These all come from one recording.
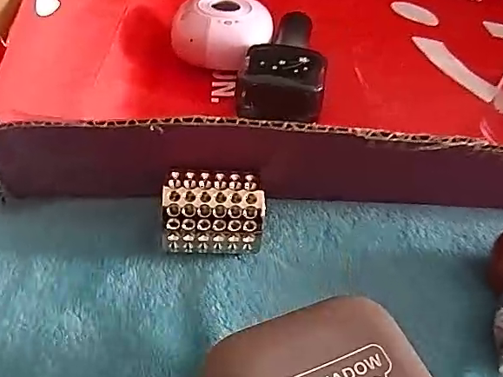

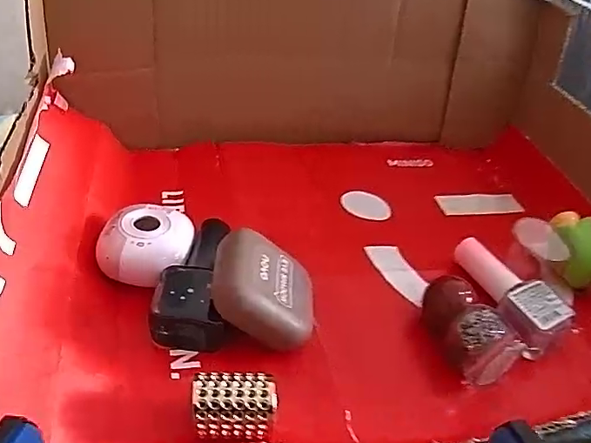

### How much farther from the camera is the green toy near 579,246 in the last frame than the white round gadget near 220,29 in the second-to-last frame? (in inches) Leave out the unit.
2.4

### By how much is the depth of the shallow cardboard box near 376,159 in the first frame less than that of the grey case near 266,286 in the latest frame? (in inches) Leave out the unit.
2.4

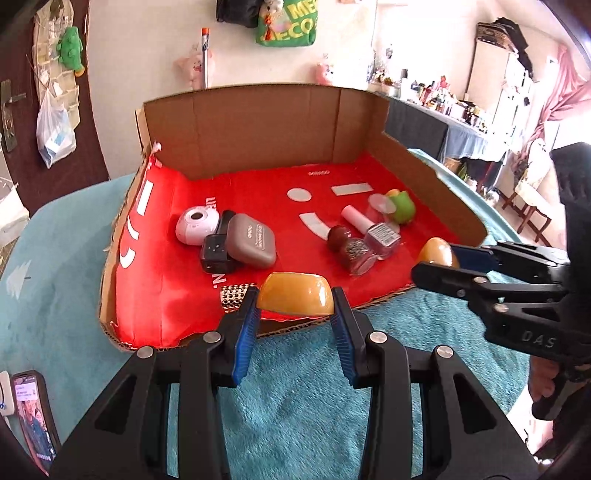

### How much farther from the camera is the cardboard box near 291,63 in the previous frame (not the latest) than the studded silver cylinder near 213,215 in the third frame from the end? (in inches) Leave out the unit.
7.5

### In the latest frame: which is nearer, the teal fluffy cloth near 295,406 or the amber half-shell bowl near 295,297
amber half-shell bowl

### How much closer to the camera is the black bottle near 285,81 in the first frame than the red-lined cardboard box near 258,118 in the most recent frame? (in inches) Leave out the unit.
3.6

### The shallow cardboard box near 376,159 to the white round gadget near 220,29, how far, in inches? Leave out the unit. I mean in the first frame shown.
4.1

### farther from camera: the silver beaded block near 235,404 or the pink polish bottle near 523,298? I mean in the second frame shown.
pink polish bottle

